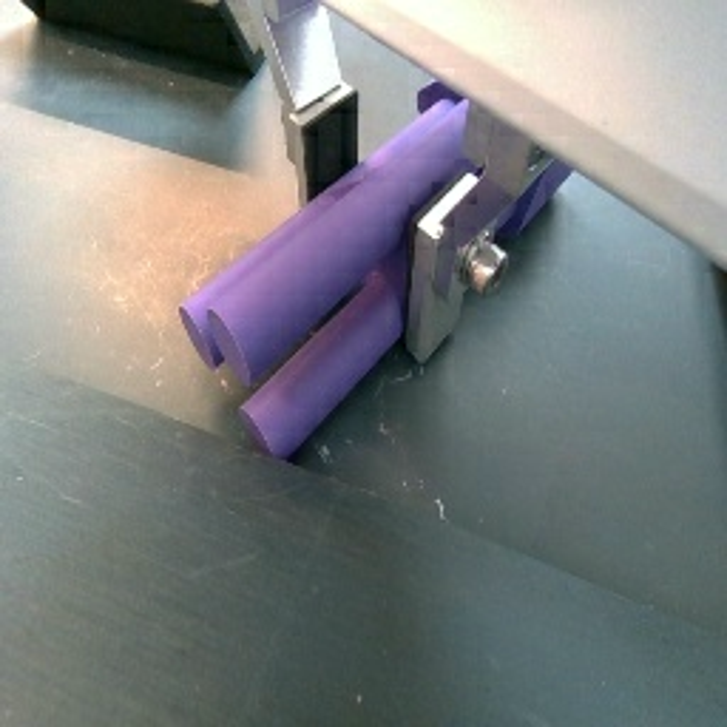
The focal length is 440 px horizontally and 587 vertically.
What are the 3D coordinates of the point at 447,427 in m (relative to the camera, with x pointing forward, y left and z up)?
(0.131, -0.027, -0.014)

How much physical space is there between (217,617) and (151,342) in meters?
0.093

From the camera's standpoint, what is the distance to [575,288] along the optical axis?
0.161 meters

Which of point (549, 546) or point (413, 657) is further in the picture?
point (549, 546)

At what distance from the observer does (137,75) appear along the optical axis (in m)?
0.207

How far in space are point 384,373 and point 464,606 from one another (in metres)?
0.067

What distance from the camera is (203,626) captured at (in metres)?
0.061

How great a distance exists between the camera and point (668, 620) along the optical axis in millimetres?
96

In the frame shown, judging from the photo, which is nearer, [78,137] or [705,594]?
[705,594]

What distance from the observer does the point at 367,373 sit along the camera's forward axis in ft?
0.454

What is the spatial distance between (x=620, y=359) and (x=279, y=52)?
0.424ft

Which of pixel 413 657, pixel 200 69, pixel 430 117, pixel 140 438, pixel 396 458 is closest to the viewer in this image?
pixel 413 657

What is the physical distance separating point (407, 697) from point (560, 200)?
0.552 feet

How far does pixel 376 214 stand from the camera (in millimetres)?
122

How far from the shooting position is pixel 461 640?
0.073 m

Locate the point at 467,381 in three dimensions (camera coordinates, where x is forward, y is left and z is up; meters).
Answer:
(0.139, -0.035, -0.004)

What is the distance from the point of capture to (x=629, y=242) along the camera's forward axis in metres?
0.174

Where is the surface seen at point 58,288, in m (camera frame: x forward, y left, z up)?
(0.146, 0.099, 0.019)

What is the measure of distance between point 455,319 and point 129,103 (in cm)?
16.4

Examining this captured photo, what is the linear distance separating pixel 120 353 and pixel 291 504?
7.6cm

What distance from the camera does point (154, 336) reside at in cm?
14.0

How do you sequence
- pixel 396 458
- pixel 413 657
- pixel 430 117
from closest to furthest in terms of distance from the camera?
pixel 413 657
pixel 396 458
pixel 430 117

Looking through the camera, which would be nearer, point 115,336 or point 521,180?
point 521,180
